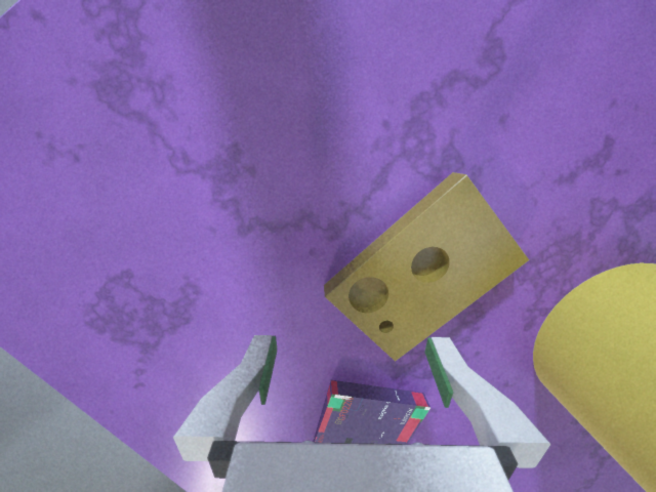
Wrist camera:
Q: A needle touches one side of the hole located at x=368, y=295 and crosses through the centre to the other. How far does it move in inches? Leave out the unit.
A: 1
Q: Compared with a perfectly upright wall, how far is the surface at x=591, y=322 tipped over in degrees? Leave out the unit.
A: 1
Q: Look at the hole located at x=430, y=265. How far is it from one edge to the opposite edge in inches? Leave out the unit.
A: 1
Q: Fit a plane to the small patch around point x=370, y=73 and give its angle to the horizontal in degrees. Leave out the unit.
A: 0
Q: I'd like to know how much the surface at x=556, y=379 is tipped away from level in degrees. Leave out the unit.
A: 89
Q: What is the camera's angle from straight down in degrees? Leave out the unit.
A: 19
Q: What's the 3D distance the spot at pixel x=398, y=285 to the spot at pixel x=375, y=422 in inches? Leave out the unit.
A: 5
